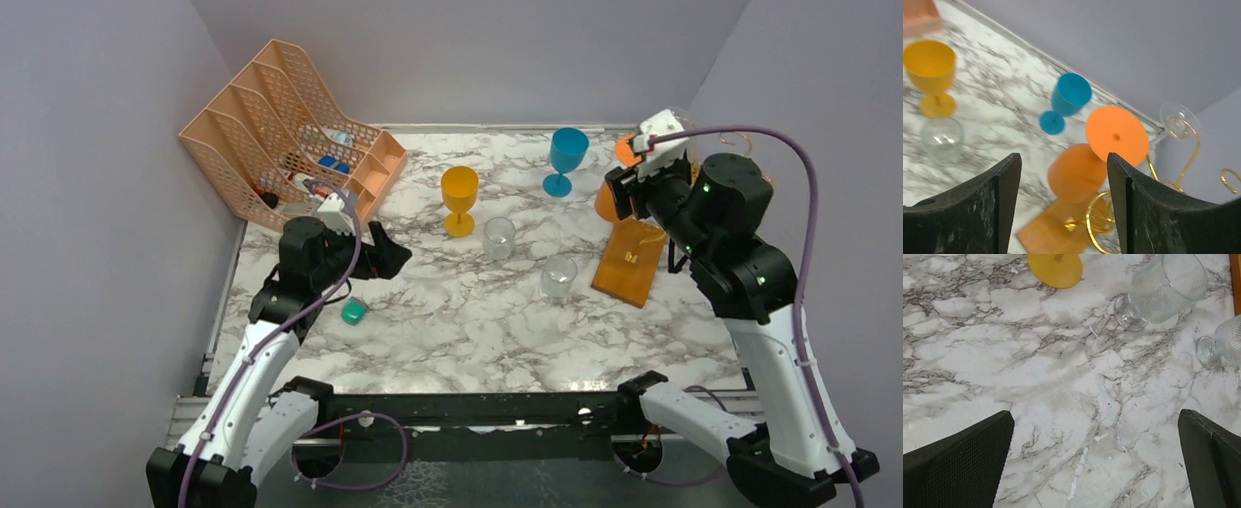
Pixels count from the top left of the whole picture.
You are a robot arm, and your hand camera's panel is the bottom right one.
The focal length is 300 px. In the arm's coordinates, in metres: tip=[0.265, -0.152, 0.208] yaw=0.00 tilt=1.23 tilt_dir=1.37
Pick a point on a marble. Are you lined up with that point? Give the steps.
Marble: pixel (1096, 417)
Going straight down, the gripper lands at: (1012, 446)
Error right in the image ≈ 0.096 m
Error up in the image ≈ 0.039 m
Image right, in the arm's axes = (cos(yaw), sin(yaw)) = (cos(0.00), sin(0.00)) = (1.000, 0.000)
Image up, in the arm's axes = (-sin(yaw), cos(yaw)) = (0.000, 1.000)
Move = error right × image right + error up × image up = 0.096 × (1.000, 0.000) + 0.039 × (0.000, 1.000) = (0.096, 0.039) m
New position = tip + move = (0.265, -0.152) + (0.096, 0.039) = (0.361, -0.113) m
Length of the move = √(0.096² + 0.039²) = 0.104 m
Lined up (within 0.02 m)? 0.104 ≥ 0.02, so no
